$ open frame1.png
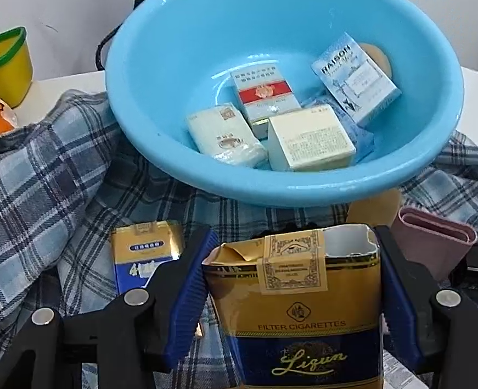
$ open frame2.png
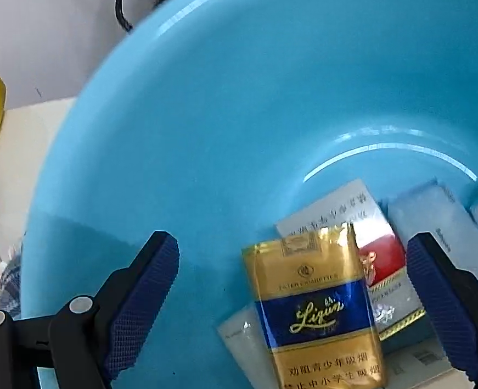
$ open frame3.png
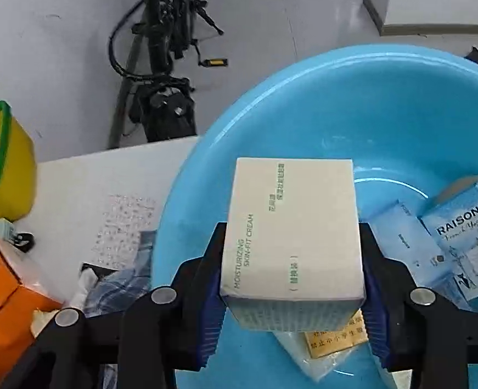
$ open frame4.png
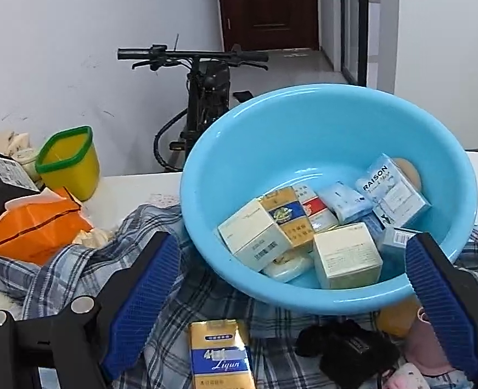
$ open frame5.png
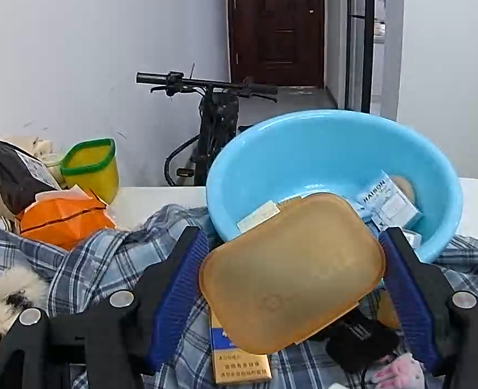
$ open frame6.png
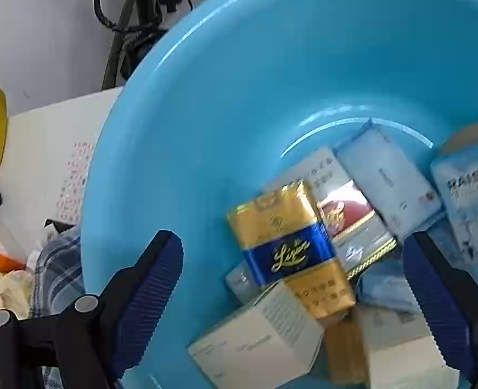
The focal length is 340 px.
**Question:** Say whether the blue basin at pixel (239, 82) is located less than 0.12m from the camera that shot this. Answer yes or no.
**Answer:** No

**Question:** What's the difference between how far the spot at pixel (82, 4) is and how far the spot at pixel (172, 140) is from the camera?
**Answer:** 0.86m

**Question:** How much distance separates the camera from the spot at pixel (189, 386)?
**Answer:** 0.15m

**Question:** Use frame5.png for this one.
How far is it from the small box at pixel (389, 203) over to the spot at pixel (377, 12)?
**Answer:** 2.45m

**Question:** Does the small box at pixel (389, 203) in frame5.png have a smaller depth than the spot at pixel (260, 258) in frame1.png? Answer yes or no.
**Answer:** No

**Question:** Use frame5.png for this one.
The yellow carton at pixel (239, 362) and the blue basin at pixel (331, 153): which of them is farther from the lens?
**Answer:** The blue basin

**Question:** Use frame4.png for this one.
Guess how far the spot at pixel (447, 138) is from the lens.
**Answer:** 0.33m

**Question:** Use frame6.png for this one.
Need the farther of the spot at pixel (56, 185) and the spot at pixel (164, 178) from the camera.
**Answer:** The spot at pixel (56, 185)

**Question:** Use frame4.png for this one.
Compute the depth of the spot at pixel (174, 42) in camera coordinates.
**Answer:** 2.08m

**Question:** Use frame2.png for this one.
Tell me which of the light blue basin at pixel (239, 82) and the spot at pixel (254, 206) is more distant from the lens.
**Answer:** The spot at pixel (254, 206)

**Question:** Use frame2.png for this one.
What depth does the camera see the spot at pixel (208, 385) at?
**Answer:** 0.15m

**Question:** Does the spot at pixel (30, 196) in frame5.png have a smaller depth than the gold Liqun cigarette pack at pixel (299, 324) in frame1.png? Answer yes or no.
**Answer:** No

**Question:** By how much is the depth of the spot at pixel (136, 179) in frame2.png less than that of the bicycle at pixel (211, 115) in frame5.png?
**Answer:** 0.99m

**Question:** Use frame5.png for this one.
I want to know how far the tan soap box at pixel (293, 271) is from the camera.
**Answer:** 0.11m

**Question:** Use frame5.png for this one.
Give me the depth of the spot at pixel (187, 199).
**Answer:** 0.63m

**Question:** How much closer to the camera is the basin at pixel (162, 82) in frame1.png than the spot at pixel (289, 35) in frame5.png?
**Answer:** 3.55m

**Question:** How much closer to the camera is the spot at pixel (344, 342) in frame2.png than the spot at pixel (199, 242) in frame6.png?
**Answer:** 0.06m

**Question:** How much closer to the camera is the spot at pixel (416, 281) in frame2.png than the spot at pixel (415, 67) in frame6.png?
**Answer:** 0.10m

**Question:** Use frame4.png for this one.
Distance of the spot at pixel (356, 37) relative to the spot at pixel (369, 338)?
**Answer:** 2.71m

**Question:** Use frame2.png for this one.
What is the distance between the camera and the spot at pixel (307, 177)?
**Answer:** 0.19m

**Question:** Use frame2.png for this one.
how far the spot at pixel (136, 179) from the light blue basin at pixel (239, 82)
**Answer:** 0.06m

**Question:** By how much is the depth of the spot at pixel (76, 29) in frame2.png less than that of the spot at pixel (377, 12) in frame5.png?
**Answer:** 1.30m

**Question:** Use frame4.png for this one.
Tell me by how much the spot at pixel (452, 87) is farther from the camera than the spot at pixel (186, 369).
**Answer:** 1.16m

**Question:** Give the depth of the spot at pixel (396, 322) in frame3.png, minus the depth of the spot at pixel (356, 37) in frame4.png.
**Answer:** -2.36m

